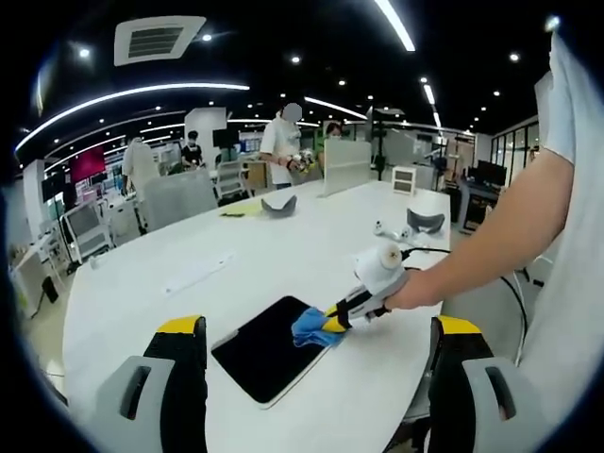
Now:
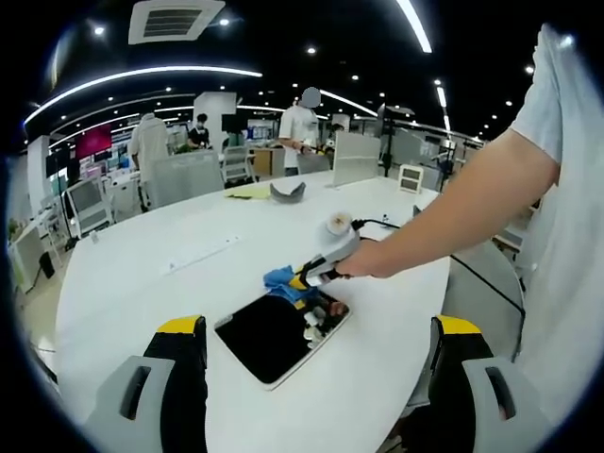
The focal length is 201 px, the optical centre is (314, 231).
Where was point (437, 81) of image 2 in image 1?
[423, 79]
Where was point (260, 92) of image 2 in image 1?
[250, 105]
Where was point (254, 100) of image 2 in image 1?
[244, 113]
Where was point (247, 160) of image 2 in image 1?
[241, 175]
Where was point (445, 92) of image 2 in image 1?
[433, 89]
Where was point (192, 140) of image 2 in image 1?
[185, 157]
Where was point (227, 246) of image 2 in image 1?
[222, 267]
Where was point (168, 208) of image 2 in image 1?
[165, 229]
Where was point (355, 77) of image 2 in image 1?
[342, 83]
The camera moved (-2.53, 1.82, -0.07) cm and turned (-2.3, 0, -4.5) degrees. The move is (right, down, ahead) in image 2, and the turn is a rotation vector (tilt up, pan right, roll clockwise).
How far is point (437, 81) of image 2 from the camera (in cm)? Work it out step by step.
Match in image 1: (423, 79)
Lens distortion: too large to triangulate
Depth by eye ≈ 271.6 cm
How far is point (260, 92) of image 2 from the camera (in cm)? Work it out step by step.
Match in image 1: (250, 105)
Lens distortion: too large to triangulate
Depth by eye ≈ 501.0 cm
